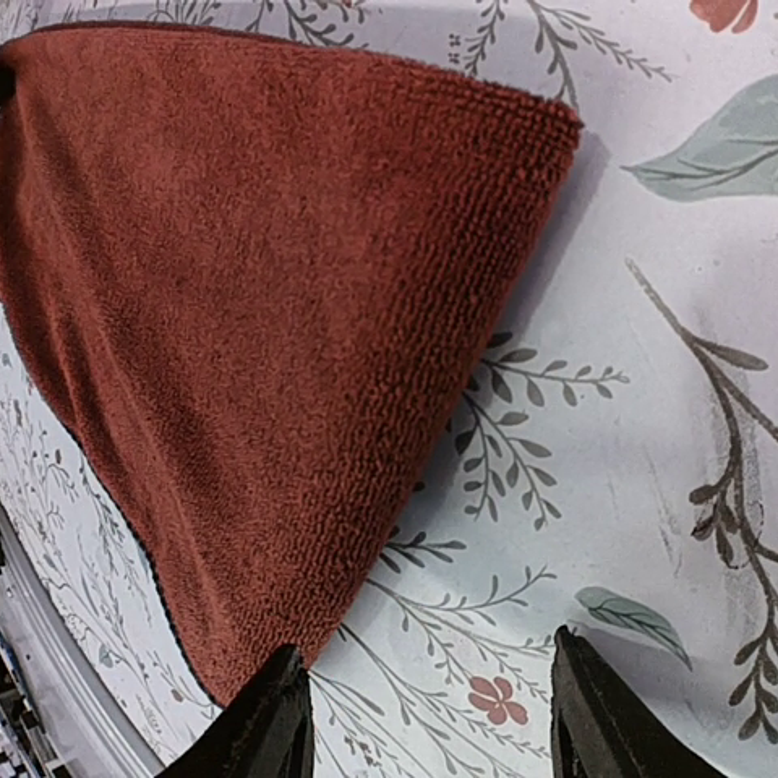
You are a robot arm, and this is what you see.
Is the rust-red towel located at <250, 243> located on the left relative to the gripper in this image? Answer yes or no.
yes
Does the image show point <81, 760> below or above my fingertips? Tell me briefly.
In the image, point <81, 760> is below the fingertips.
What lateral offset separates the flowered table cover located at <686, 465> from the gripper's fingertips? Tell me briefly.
39 mm right or so.
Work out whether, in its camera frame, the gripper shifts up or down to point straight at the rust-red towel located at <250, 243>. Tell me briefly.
Up, toward the rust-red towel located at <250, 243>.
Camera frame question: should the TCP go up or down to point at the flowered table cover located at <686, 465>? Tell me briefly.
In the picture, up.
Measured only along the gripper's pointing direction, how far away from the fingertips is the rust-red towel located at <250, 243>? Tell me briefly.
It's 51 mm.
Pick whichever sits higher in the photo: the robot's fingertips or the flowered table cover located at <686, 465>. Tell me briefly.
The flowered table cover located at <686, 465> is higher in the photo.
